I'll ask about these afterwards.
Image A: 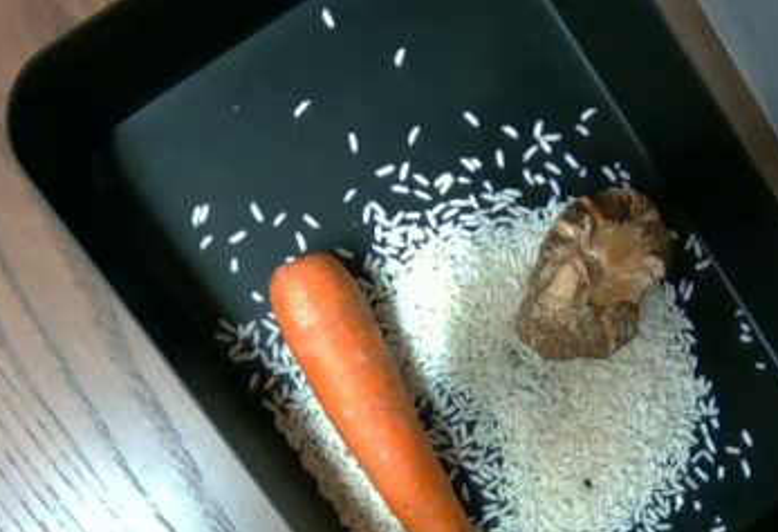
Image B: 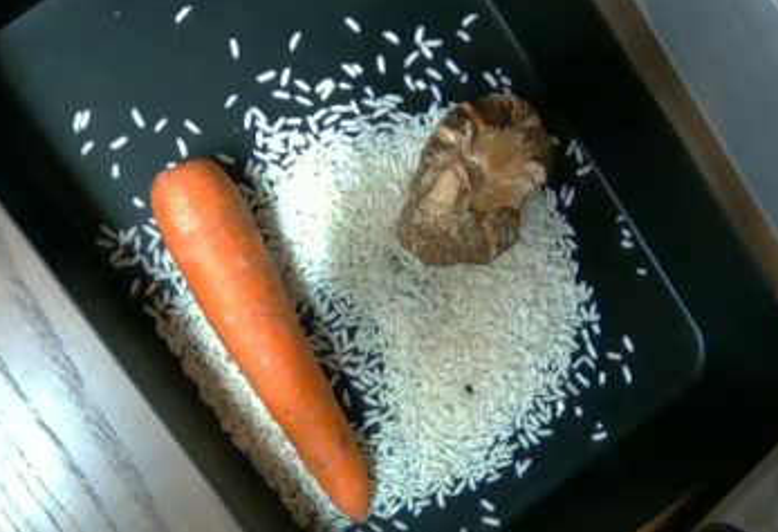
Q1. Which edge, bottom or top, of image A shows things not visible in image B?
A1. Top

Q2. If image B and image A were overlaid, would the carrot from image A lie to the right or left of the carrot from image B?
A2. Right

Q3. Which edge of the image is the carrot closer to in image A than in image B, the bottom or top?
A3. Bottom

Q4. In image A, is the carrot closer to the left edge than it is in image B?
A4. No

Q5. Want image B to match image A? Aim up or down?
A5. Up

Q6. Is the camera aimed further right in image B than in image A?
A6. Yes

